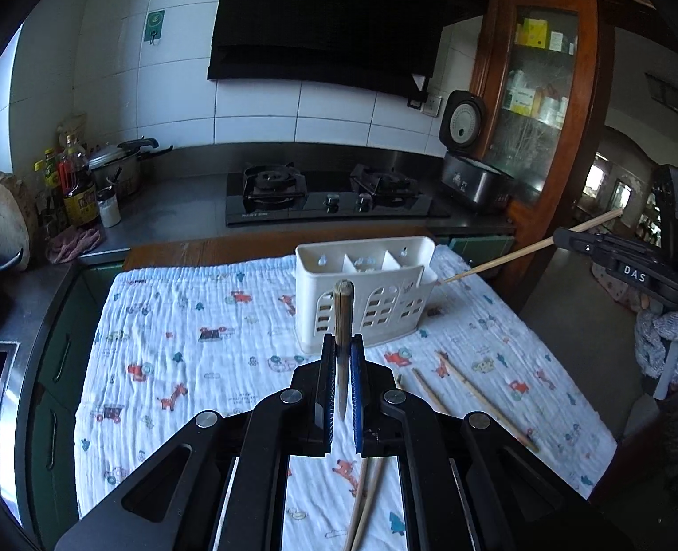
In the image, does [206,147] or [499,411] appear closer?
[499,411]

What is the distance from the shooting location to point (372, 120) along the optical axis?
1054mm

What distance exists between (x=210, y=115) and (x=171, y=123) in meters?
0.16

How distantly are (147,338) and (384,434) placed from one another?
0.41 m

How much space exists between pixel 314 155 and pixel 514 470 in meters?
1.15

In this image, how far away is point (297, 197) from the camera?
0.83 m

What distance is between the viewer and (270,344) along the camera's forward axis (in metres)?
0.37

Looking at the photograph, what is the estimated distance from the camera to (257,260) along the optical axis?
1.688 feet

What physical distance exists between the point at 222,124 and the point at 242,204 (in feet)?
1.39

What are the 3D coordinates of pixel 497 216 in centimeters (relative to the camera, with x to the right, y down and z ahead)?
(69.1, -25.9, 103.5)

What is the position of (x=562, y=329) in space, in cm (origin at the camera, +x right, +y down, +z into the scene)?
(162.9, 39.8, 147.2)

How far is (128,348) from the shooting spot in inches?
12.18

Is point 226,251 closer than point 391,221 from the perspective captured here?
Yes

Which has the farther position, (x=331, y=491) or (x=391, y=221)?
(x=391, y=221)

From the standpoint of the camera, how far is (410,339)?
16.27 inches

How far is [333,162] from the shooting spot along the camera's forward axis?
1096 mm

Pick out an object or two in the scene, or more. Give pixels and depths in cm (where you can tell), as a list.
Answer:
- cartoon-print cloth (186, 342): 34.6 cm
- gas hob (337, 195): 80.9 cm
- wooden cabinet (541, 98): 76.2 cm
- open rice cooker (474, 182): 94.2 cm
- wooden chopstick (496, 262)
- white plastic utensil holder (386, 306): 34.7 cm

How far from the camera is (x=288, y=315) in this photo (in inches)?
16.60
